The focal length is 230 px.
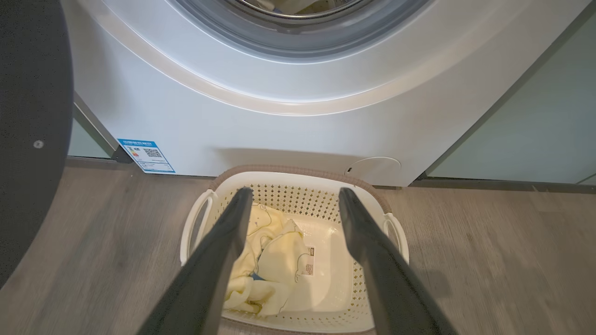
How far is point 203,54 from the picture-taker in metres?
0.275

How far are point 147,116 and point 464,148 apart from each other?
53.2 centimetres

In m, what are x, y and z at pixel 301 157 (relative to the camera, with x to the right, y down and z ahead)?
(0.008, -0.010, 0.430)

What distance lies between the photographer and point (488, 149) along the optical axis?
40.0 centimetres

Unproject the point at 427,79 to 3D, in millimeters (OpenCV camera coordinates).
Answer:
(163, -104, 279)

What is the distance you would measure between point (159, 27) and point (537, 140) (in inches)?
23.51

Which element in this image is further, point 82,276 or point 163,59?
point 82,276

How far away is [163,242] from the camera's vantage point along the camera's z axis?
0.454 metres

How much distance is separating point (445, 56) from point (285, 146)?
10.22 inches

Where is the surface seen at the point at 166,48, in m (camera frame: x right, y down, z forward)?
(-0.156, -0.137, 0.268)

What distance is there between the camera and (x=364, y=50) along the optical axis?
0.270m

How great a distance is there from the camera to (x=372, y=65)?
0.286 meters

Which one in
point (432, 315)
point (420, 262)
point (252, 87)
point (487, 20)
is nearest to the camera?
point (432, 315)

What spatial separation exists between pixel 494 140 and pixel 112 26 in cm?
56.6

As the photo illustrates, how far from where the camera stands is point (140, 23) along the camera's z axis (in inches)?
9.56

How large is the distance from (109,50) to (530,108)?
1.840 feet

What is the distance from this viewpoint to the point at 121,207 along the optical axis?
0.489m

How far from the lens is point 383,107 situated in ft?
1.047

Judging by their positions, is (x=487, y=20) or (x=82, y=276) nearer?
(x=487, y=20)

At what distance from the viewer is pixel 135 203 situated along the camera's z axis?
1.630 feet

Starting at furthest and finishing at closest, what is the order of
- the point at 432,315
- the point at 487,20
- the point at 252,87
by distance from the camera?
the point at 252,87 → the point at 487,20 → the point at 432,315

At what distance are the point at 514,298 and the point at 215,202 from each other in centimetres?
62.6

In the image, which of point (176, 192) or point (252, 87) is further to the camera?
point (176, 192)
